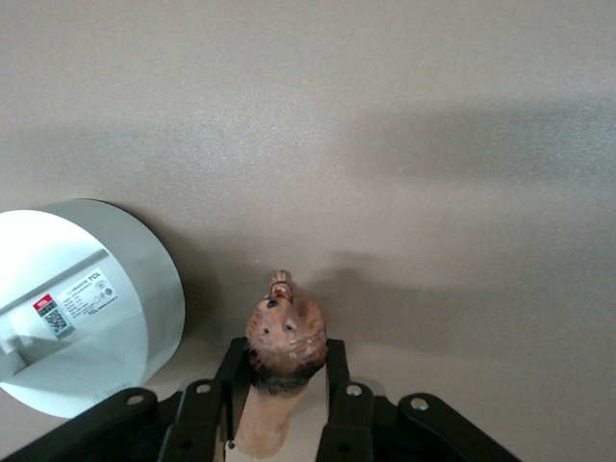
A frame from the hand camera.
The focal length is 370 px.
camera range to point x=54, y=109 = 20.2 cm
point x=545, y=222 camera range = 17.0 cm
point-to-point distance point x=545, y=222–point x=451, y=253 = 4.3 cm
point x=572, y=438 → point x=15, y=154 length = 34.1 cm
